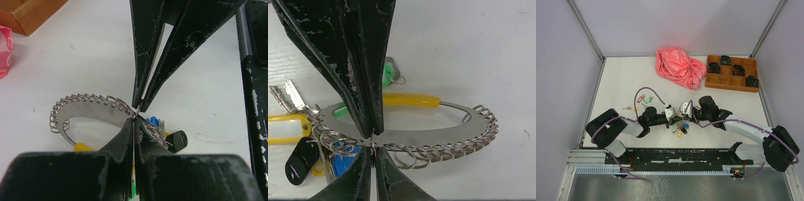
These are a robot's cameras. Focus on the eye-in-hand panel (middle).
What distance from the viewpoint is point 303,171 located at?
19.7 centimetres

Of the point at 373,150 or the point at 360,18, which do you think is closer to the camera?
the point at 360,18

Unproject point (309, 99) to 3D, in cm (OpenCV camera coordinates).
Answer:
(-7.8, -0.1, 22.2)

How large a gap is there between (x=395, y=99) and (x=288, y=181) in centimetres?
11.3

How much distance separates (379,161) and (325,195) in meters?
0.04

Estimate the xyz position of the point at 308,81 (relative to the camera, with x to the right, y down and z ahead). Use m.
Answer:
(-0.080, -0.016, 0.224)

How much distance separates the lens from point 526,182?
0.26 metres

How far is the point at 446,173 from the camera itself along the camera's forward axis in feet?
0.79

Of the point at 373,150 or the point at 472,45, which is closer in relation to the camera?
the point at 373,150

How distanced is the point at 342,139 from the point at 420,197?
3.41 inches

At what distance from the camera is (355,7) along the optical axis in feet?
0.32

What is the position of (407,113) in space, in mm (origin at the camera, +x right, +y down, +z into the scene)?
(4, 12, 241)

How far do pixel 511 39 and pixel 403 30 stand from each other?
109mm

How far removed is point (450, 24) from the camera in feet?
0.87

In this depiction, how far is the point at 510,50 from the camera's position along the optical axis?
10.91 inches

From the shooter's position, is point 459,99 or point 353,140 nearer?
point 353,140

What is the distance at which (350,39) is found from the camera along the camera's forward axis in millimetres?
108

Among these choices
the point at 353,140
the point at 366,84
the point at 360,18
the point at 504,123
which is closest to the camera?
the point at 360,18

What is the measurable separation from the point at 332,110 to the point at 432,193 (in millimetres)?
113

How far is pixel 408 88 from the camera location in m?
0.24

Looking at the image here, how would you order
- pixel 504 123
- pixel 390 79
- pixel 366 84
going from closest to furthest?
pixel 366 84 < pixel 390 79 < pixel 504 123

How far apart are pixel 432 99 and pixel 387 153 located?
118mm

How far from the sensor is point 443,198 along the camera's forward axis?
236 mm
